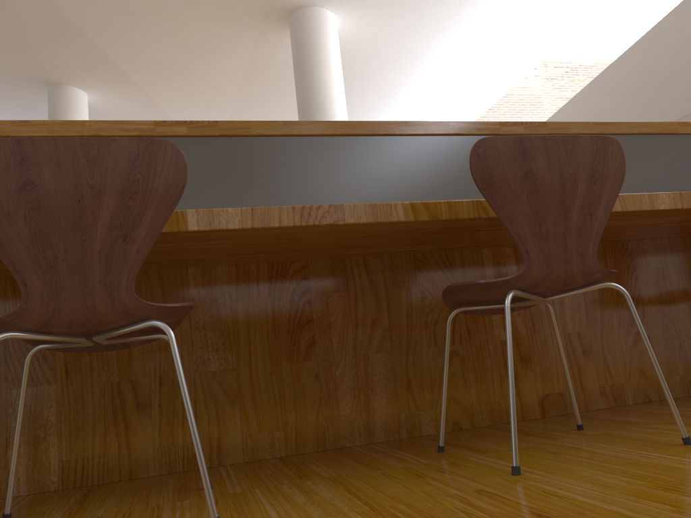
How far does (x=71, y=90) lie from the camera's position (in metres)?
6.85

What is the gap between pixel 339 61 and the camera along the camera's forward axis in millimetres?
5227

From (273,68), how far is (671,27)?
12.5 ft

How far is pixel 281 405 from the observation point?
171 centimetres

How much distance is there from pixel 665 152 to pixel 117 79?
5897 millimetres

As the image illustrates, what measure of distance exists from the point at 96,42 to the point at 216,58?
115 centimetres

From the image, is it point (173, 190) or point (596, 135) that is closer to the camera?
point (173, 190)

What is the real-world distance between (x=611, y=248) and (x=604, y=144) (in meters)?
0.86

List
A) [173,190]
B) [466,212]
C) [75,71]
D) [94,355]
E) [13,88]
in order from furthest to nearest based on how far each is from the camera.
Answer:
[13,88] > [75,71] > [94,355] > [466,212] > [173,190]

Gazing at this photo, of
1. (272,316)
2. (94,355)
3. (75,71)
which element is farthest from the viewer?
(75,71)

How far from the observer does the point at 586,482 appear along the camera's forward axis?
1030 mm

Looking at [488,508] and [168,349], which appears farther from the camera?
[168,349]

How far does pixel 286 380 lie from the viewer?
173 cm

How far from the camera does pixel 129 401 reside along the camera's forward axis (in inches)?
63.4

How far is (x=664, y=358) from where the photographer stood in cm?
207

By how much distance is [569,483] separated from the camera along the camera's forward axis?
1.04 m

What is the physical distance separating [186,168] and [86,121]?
83cm

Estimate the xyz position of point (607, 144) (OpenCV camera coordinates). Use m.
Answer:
(0.59, -0.26, 1.35)

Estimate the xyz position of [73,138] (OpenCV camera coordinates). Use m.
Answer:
(-0.47, -0.21, 1.04)

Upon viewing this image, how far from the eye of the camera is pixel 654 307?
2095 millimetres

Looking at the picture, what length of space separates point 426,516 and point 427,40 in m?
5.40

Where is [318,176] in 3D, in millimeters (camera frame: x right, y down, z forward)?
(-85, -265, 1918)

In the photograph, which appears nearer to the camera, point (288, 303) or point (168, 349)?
point (168, 349)
